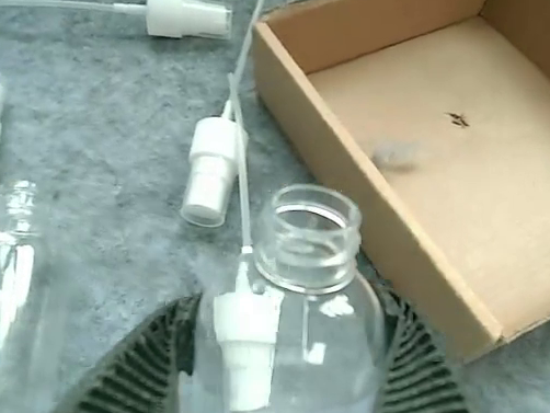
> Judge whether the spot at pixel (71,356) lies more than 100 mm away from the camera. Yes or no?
yes
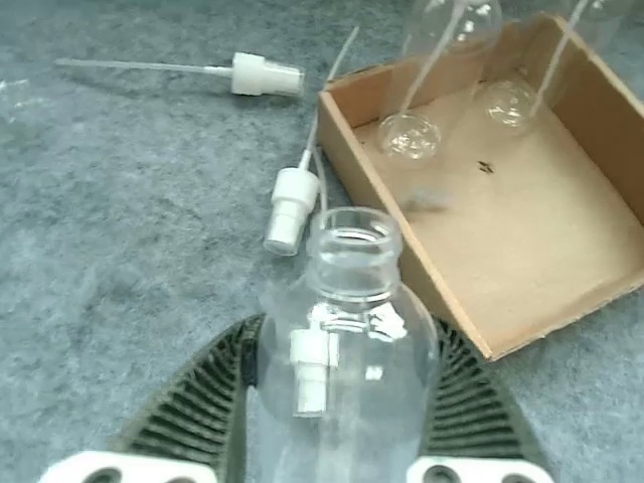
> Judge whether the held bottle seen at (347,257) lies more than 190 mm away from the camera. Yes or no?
no
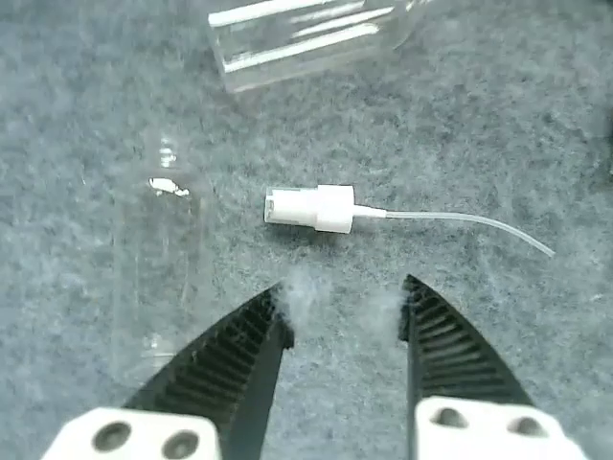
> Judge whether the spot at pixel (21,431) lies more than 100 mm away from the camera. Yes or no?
yes
